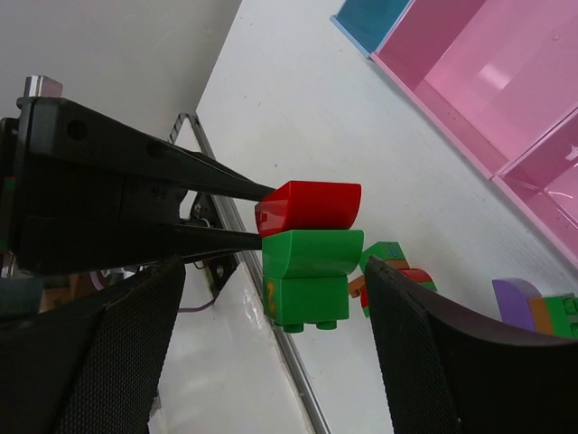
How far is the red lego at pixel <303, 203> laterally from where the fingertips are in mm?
right by 12 mm
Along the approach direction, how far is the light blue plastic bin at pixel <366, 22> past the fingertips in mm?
294 mm
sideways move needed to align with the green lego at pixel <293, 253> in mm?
right by 8 mm
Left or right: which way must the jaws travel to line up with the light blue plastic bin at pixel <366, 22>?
right
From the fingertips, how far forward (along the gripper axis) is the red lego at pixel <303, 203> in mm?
15 mm
